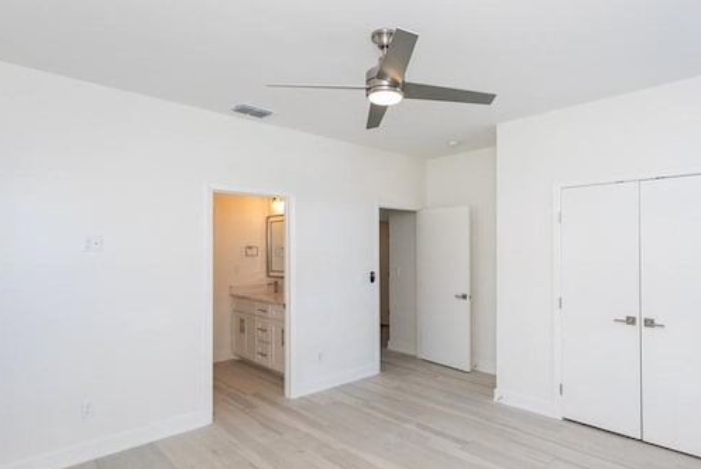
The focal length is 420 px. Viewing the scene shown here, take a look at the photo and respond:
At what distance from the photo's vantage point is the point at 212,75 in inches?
121

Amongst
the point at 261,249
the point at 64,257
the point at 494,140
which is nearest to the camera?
the point at 64,257

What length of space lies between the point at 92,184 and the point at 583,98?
12.4 ft

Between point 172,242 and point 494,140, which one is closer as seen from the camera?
point 172,242

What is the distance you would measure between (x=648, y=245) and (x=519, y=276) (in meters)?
1.09

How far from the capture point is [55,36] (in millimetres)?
2603

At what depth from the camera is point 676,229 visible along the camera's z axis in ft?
9.49

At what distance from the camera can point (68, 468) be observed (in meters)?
3.00

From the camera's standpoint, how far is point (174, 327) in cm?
355

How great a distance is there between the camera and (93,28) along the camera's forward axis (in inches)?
98.7

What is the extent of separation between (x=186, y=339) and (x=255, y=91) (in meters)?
2.07

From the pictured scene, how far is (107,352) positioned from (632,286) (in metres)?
3.99

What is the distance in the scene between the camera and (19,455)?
2.88 meters

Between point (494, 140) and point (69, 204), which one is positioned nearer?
point (69, 204)

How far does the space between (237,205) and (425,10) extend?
14.3 feet

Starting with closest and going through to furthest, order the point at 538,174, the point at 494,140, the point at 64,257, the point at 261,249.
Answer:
the point at 64,257, the point at 538,174, the point at 494,140, the point at 261,249

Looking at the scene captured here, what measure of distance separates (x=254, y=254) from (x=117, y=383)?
3.04 m

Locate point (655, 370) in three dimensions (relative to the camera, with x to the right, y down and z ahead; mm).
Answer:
(2286, 1022, 2950)

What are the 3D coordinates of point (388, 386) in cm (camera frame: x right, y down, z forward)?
(42, 165, 452)

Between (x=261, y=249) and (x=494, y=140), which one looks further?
(x=261, y=249)

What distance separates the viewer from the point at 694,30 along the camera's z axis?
2.26 m

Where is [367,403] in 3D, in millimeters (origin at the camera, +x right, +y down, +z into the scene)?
(172, 1640, 4037)

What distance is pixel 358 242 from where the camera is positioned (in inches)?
193
